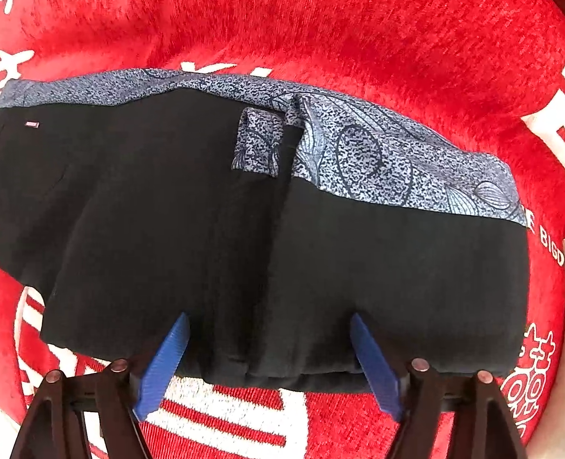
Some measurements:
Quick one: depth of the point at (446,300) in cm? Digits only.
11.5
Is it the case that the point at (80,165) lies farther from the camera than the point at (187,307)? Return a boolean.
true
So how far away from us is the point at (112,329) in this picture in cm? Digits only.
10.1
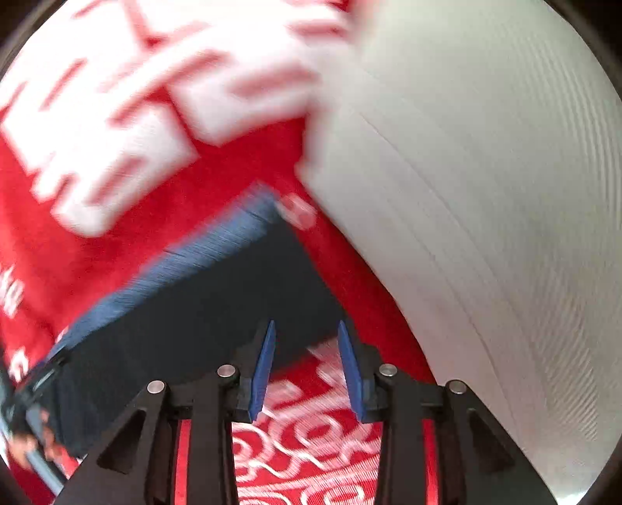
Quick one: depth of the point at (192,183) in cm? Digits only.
23.5
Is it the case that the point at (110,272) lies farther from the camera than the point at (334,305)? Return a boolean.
true
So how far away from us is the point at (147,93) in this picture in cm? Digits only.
13.1
